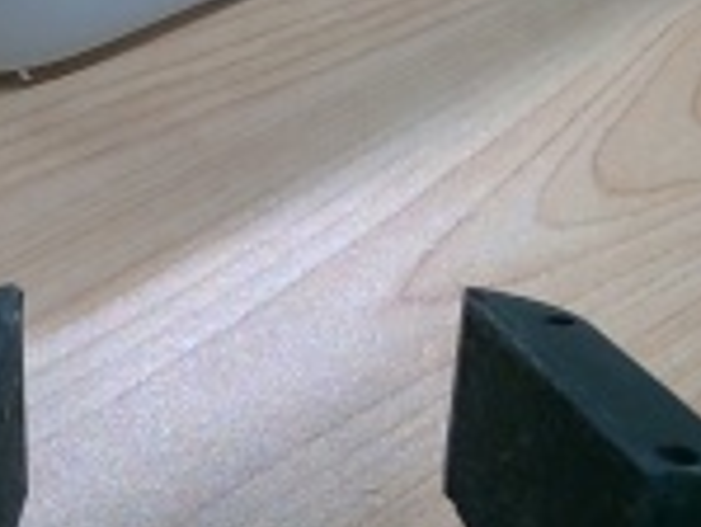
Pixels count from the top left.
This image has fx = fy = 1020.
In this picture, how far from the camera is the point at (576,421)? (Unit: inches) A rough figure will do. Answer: approx. 3 inches
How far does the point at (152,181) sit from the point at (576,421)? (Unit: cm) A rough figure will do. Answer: approx. 9 centimeters
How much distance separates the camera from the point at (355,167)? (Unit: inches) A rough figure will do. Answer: approx. 7 inches
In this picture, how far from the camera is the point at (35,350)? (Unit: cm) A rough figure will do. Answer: approx. 13 centimeters
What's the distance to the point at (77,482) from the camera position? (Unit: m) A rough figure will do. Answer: approx. 0.12 meters
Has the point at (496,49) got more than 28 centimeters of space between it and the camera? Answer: nope
